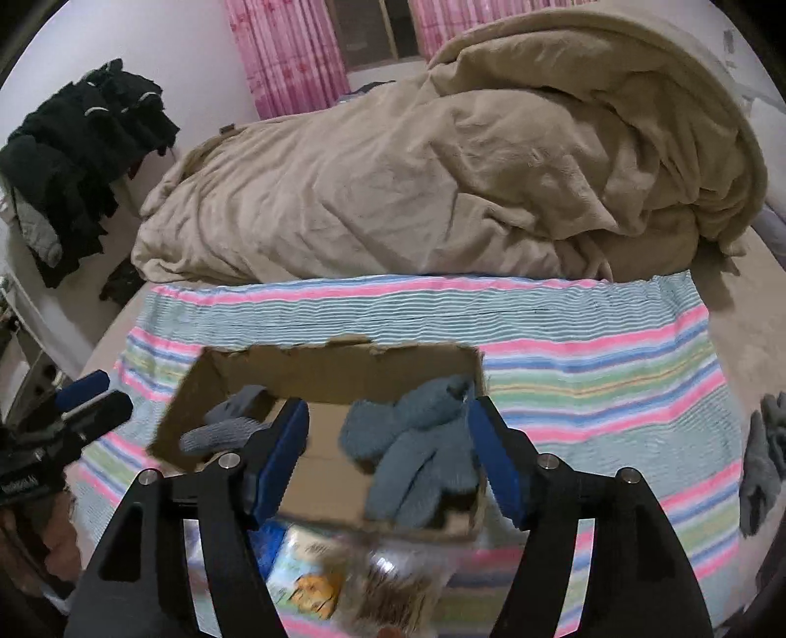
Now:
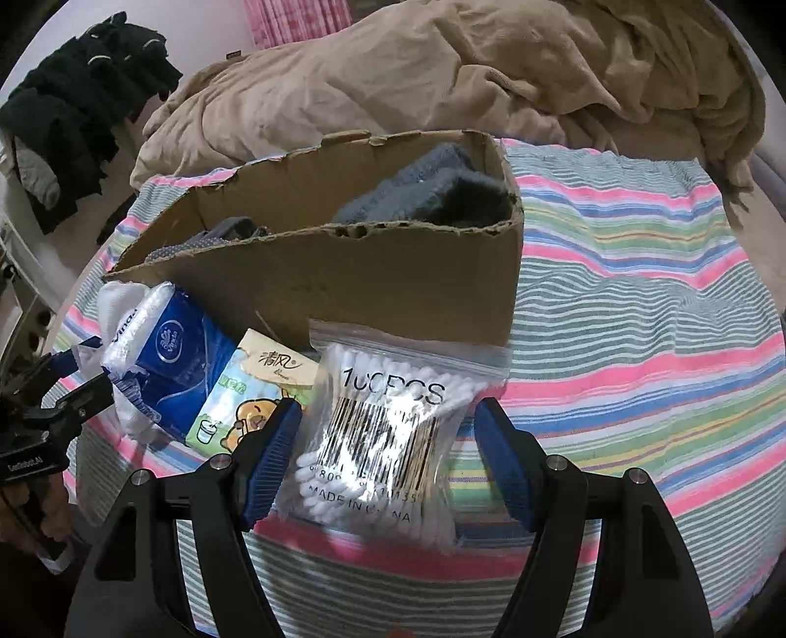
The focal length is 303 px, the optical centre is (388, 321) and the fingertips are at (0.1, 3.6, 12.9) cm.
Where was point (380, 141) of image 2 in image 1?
[381, 350]
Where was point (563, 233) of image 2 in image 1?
[541, 406]
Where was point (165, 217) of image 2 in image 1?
[186, 384]
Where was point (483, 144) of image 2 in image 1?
[475, 358]
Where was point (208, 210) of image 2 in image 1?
[225, 368]
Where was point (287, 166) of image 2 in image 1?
[296, 355]
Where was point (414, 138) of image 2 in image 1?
[412, 350]
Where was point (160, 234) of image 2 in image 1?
[185, 404]
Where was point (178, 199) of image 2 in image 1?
[194, 360]
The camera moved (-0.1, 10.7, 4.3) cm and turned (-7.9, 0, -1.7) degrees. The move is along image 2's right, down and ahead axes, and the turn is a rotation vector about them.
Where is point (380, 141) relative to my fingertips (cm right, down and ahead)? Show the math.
Match in image 1: (381, 350)
Lens distortion: too large to triangulate
Depth ≈ 17.1 cm
Right of the camera ≈ -0.5 cm
Down from the camera ≈ -11.6 cm
From the fingertips = (right, down, depth) - fingertips = (-0.5, -11.6, 17.1) - (0.1, 3.6, 12.9) = (-0.6, -15.2, 4.2) cm
Between the fingers? no
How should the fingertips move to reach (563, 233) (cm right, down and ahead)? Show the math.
Match in image 1: (541, 406)
Lens distortion: too large to triangulate
Depth ≈ 18.4 cm
Right of the camera ≈ 12.4 cm
Down from the camera ≈ -6.3 cm
From the fingertips = (right, down, depth) - fingertips = (12.4, -6.3, 18.4) - (0.1, 3.6, 12.9) = (12.3, -9.9, 5.5) cm
Between the fingers? no
